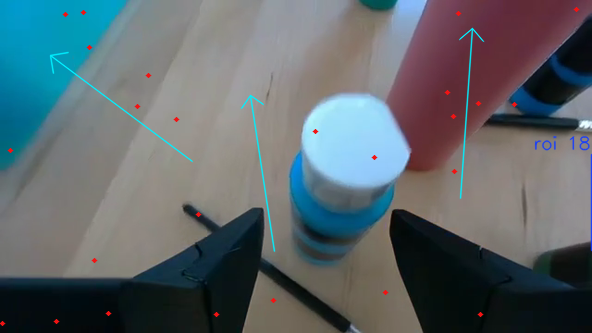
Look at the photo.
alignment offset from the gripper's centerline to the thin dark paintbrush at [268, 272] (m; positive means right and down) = (-0.025, +0.045)
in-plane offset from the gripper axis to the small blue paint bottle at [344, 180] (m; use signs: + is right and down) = (+0.000, -0.030)
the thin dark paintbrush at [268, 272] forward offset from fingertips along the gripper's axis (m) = 0.028
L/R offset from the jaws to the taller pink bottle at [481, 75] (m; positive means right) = +0.058
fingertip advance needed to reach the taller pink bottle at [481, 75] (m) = 0.020
